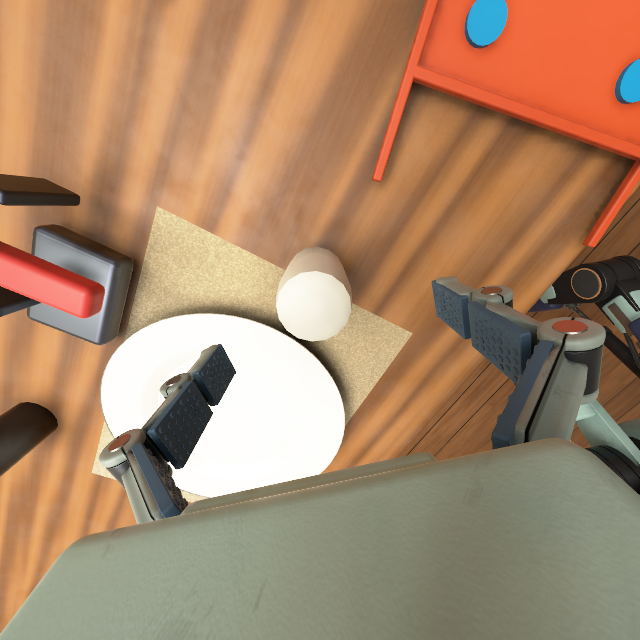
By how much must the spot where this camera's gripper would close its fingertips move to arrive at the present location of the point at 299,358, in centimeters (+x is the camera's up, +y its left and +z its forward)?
(-3.7, 2.7, 12.3)

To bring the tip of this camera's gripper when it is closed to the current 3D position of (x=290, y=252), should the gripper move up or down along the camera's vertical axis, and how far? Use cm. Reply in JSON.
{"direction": "up", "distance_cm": 7.5}

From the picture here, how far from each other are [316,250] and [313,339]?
3.58 inches

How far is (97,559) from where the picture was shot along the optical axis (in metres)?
0.045

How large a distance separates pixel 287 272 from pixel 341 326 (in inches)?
2.24

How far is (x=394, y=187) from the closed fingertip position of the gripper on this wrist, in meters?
0.161

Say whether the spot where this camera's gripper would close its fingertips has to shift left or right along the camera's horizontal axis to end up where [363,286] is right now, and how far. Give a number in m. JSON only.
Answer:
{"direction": "right", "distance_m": 0.042}

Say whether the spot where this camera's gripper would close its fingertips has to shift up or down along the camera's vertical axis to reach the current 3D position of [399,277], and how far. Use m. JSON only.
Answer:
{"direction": "up", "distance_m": 0.051}

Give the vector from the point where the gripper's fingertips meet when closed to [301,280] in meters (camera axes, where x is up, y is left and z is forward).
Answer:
(0.033, 0.017, 0.006)

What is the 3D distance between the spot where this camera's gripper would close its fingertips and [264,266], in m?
0.133

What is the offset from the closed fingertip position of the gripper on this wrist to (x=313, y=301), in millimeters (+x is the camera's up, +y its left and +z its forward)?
(19, 9, 10)

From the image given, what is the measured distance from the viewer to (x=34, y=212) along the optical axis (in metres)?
0.250

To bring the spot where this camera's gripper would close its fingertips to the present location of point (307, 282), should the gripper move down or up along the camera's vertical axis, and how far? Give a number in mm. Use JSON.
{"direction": "up", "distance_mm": 32}

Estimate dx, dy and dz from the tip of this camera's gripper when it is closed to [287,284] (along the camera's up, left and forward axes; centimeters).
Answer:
(3.1, 2.6, 1.0)

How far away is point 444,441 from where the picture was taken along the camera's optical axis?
57.22 inches

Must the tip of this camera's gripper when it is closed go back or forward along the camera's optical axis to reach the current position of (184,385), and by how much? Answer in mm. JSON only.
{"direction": "back", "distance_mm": 35}

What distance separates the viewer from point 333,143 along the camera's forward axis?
0.749 ft

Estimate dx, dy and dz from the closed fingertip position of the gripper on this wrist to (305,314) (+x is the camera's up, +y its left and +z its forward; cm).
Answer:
(1.0, 1.4, 1.4)

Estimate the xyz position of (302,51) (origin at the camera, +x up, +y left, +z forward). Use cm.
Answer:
(21.0, 1.4, 20.4)

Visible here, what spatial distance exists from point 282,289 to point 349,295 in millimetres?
47
